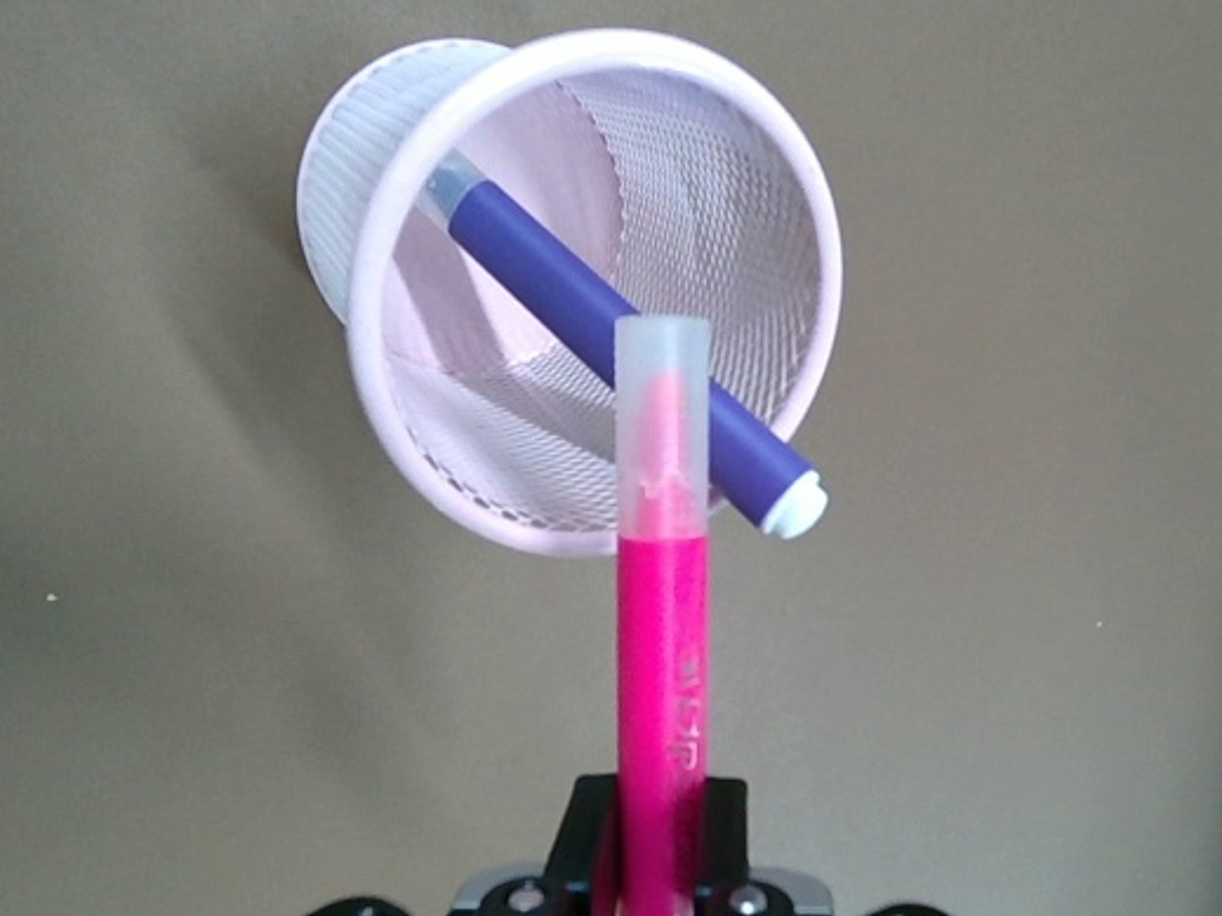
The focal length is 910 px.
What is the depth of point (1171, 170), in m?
0.360
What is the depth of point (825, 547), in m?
0.351
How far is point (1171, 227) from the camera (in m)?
0.374
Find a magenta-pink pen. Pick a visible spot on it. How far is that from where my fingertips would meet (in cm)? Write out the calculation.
Where the fingertips would meet: pixel (666, 834), depth ~ 16.4 cm
Magenta-pink pen: pixel (660, 352), depth ~ 13.6 cm
Ahead = object depth - fingertip depth = 13.6 - 16.4 = -2.8 cm
Right of the fingertips ~ 0.1 cm
Down from the fingertips ~ -8.2 cm
Total distance = sqrt(ahead**2 + right**2 + down**2) = sqrt((-2.8)**2 + 0.1**2 + (-8.2)**2) = 8.7 cm
